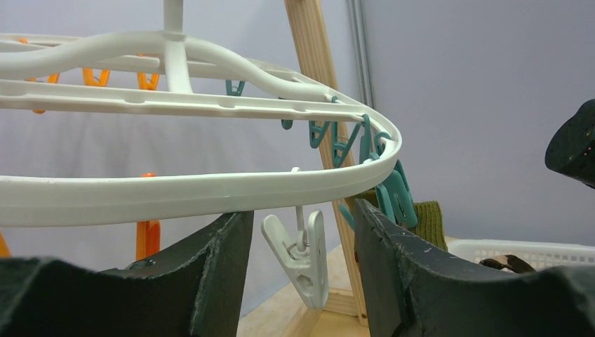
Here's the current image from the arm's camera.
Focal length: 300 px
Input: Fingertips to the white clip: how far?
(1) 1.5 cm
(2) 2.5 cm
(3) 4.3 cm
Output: 2
